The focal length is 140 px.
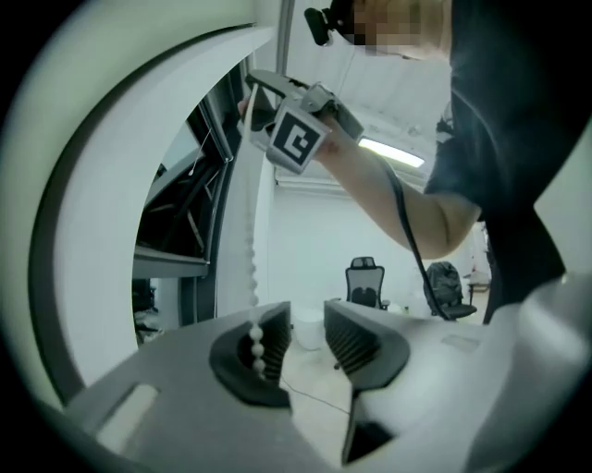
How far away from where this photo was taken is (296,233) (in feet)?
7.247

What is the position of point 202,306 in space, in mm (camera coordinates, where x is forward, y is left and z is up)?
(661, 571, -418)

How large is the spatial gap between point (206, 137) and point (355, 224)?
7.788 feet

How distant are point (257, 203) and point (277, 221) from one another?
53.20 inches

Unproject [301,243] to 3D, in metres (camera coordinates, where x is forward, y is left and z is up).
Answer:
(2.170, -0.017, -0.136)

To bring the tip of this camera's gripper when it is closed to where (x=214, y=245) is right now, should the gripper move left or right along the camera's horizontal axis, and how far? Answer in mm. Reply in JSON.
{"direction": "left", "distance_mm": 520}

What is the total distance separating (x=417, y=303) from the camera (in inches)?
73.93

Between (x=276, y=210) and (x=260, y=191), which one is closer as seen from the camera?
(x=260, y=191)

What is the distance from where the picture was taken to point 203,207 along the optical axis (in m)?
0.774

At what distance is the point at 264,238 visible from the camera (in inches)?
48.73

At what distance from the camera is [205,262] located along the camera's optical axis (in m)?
0.683

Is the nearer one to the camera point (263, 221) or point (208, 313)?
point (208, 313)

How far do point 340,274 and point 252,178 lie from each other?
1.848m

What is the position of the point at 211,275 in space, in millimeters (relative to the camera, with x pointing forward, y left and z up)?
(714, 516, -240)

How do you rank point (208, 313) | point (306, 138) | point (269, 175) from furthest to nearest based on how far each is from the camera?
point (269, 175) → point (208, 313) → point (306, 138)

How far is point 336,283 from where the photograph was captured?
204.6cm

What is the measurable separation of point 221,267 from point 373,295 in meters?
1.498

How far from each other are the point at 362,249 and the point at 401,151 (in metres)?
1.622

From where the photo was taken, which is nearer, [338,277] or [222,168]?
[222,168]

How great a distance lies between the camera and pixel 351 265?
64.97 inches

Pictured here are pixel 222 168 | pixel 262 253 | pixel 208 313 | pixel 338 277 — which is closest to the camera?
pixel 208 313

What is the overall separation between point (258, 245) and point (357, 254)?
5.858 feet

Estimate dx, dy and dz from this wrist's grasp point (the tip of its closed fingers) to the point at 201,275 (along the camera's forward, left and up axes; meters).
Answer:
(0.552, 0.556, -0.175)

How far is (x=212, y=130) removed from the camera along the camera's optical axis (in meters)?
0.584

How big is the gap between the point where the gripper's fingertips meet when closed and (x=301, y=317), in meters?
1.749

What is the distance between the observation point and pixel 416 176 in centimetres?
211.1

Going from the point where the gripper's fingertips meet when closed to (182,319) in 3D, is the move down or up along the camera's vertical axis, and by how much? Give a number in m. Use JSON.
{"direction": "down", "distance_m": 0.456}
